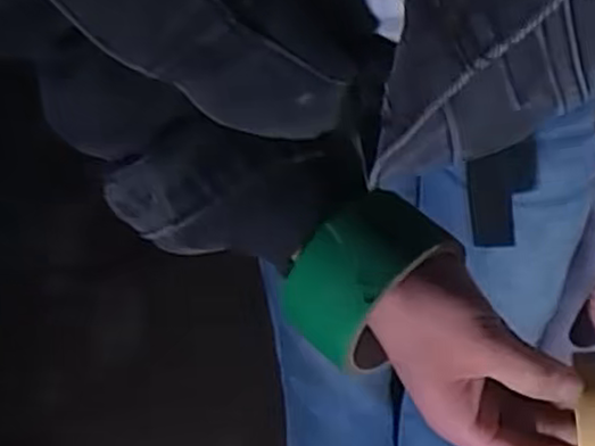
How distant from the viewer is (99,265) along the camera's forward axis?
1564 mm

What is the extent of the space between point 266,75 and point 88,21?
66 mm

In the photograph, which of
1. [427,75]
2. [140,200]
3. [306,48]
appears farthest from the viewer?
[140,200]

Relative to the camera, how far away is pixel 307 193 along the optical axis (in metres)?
0.387

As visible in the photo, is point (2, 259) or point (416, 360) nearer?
point (416, 360)

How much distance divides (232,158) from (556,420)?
20.3 centimetres

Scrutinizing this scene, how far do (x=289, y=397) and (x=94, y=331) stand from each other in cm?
63.1

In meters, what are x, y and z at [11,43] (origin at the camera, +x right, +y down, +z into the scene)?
(-0.130, -0.081, 0.390)

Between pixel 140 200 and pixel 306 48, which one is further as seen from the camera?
pixel 140 200

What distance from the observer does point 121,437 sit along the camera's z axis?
1.386 meters

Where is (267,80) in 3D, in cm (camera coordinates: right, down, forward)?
(-1.0, -5.3, 30.6)

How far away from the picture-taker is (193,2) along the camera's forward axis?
264mm

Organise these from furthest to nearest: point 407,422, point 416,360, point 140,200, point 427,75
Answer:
point 407,422
point 140,200
point 416,360
point 427,75

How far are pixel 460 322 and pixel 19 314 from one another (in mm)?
1143

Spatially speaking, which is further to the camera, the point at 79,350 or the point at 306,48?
the point at 79,350

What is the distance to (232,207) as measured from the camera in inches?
15.93

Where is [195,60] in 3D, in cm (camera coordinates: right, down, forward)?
(-3.4, -5.5, 28.4)

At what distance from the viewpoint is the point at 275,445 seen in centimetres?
114.5

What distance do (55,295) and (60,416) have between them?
241 millimetres

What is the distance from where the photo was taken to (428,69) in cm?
24.8

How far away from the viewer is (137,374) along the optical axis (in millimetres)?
1481

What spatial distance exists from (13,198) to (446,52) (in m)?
1.380

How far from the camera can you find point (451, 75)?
0.239m
